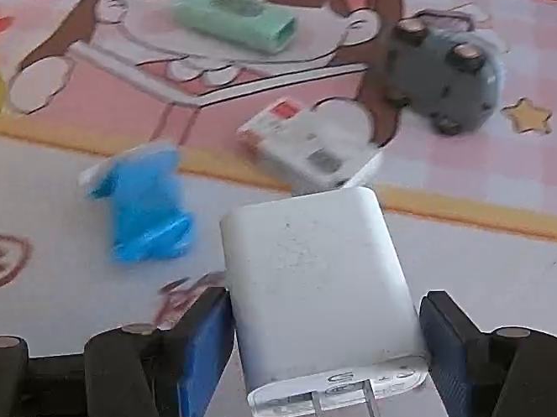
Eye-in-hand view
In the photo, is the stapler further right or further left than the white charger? left
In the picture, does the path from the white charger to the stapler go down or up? up
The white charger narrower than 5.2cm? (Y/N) Y
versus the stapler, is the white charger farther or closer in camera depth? closer
